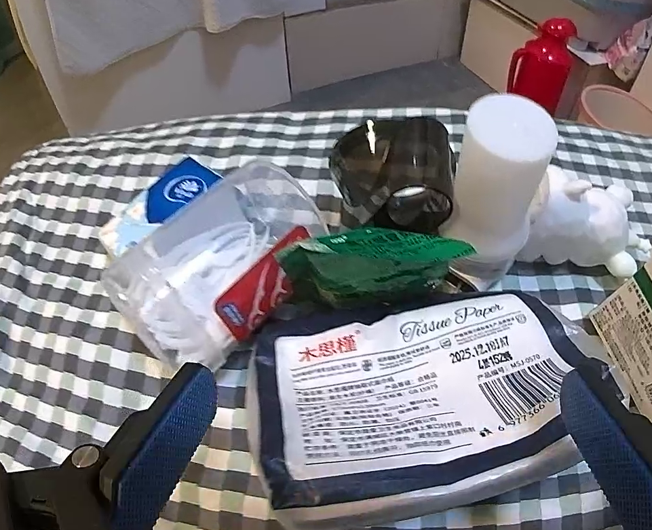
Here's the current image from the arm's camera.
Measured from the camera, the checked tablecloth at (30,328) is 19.5 centimeters away.
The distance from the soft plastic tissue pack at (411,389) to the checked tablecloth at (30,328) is 20.9 centimeters.
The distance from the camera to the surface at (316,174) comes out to 24.0 centimeters.
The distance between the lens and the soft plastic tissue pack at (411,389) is 13.7 centimeters.
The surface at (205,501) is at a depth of 14.8 centimeters.
